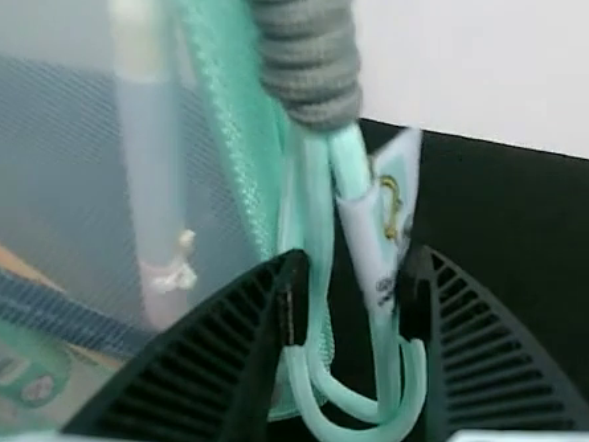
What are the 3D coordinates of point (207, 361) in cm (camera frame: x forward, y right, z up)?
(10.0, -1.4, -2.3)

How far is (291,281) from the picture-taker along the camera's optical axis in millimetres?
123

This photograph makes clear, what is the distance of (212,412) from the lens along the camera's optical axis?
0.304 feet

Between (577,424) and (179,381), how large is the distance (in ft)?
0.192

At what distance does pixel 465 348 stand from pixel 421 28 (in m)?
0.248

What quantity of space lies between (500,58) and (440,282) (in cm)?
22.3

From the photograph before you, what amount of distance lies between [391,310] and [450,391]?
0.048m

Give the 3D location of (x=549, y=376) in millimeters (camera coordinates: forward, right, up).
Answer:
(91, 38, -23)

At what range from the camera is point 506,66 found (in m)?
0.304

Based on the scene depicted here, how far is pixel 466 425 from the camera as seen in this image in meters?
0.084

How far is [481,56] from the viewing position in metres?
0.306

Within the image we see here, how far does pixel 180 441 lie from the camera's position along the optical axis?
90 millimetres

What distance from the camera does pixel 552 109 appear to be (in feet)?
1.002

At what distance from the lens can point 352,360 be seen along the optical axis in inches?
9.43

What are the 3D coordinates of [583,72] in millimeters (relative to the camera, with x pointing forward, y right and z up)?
(293, 146, 75)

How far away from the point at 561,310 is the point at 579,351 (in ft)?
0.064

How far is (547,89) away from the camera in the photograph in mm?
302
